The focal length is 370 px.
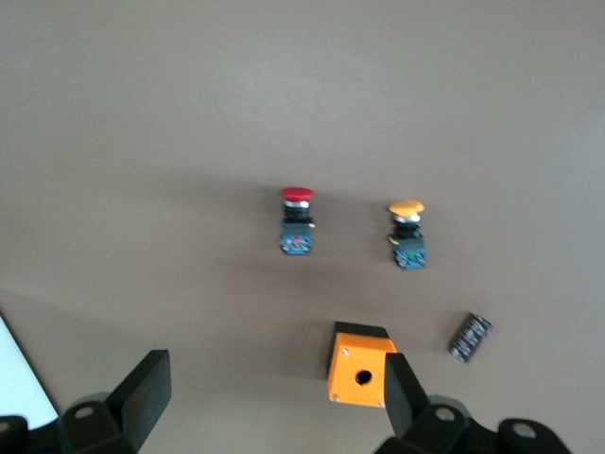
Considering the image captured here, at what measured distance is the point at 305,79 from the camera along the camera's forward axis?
417 mm

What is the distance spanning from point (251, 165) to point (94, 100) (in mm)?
193

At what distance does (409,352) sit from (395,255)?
0.151m

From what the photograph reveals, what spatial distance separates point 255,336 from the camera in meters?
0.496

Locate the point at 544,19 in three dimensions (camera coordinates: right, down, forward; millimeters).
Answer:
(269, -235, 408)

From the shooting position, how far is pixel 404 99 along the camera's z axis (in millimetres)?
425

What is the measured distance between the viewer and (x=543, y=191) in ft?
1.501

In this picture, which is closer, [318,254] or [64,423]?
[64,423]

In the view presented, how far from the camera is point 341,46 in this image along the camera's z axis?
40.9cm

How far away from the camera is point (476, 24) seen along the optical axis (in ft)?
1.336

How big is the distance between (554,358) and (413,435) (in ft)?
1.806

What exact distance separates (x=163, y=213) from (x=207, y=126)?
4.73 inches

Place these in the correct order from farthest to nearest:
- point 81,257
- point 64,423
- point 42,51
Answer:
point 81,257
point 42,51
point 64,423

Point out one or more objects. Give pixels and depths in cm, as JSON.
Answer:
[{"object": "orange box", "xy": [361, 375], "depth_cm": 45.4}]

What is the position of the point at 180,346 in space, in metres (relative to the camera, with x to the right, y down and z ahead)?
(-0.170, 0.161, 0.496)

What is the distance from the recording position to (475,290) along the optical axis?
0.489 metres

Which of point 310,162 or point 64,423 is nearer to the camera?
point 64,423

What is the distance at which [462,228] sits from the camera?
0.466 meters
